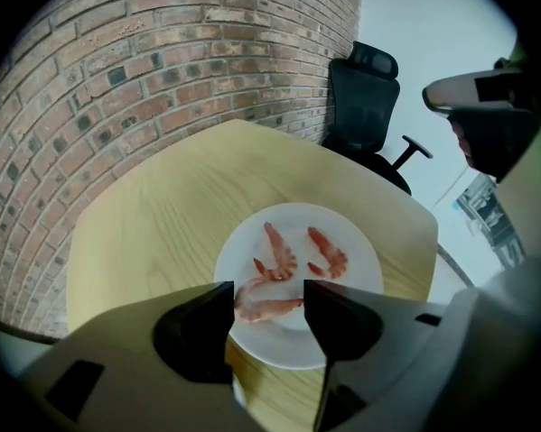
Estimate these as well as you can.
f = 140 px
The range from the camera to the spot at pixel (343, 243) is 5.0 in.
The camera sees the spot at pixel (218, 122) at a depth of 15.3 in.
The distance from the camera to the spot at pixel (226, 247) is 5.0 in.
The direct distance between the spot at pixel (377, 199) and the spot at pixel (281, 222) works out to 6.1 in.
